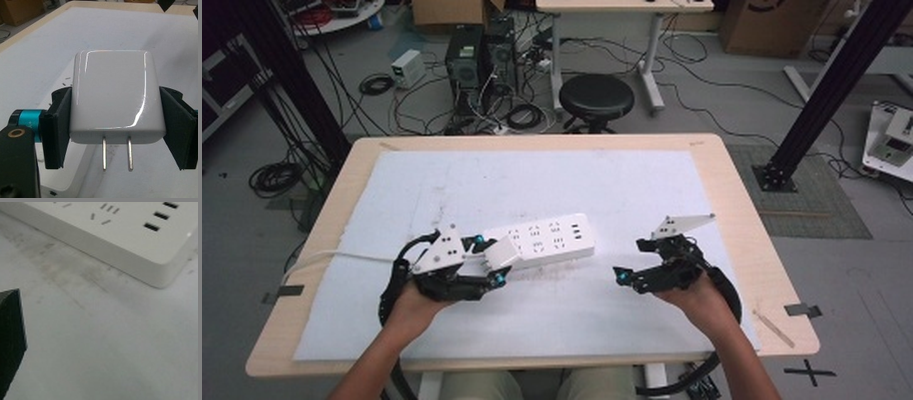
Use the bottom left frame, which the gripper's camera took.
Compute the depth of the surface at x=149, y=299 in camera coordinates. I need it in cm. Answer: 21.2
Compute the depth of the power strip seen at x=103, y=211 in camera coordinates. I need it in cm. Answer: 22.9
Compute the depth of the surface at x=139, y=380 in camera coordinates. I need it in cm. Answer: 17.9
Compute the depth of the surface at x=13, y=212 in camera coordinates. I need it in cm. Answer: 27.8
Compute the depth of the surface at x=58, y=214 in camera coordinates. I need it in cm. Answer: 23.5
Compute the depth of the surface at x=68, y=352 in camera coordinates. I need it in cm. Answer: 19.7
